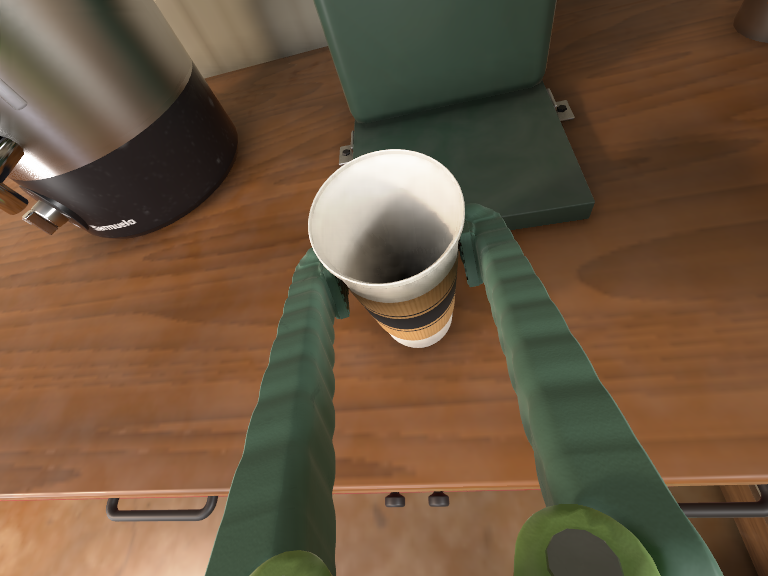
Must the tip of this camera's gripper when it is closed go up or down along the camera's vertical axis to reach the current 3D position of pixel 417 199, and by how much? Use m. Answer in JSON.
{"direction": "up", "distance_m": 0.033}

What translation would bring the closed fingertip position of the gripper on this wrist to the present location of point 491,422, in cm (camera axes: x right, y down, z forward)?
(6.0, 10.8, 0.1)

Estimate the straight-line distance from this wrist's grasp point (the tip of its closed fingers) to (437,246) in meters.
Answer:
0.027

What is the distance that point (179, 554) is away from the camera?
42.07 inches

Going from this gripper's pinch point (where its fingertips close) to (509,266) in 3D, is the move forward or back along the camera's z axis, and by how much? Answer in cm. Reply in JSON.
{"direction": "back", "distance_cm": 8.8}

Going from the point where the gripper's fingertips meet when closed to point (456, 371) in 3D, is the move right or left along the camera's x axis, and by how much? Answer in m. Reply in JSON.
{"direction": "right", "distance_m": 0.042}

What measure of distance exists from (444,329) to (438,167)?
0.357 ft

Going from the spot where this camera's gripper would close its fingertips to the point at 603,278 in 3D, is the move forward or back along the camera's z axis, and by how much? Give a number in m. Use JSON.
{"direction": "forward", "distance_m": 0.034}

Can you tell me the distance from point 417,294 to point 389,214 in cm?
8.0

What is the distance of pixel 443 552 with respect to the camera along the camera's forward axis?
930mm

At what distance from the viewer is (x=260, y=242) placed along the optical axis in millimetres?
367

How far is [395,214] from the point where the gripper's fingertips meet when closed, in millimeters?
28

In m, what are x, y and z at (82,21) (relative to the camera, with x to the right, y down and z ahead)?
(-0.235, -0.207, 0.280)

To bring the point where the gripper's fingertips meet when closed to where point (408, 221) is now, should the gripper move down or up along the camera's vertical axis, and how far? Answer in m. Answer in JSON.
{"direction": "up", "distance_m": 0.024}

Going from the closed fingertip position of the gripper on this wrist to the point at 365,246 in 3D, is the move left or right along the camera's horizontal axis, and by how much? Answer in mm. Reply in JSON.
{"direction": "left", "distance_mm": 22}

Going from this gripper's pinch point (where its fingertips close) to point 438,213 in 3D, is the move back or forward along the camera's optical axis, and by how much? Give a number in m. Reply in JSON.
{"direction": "back", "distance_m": 0.021}

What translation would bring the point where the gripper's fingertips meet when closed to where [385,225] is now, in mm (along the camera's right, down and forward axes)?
(-9, -21, 8)

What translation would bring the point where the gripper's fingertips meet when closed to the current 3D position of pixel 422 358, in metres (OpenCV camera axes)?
(0.019, 0.072, 0.034)

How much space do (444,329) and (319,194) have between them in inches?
4.76

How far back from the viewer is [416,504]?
998 mm
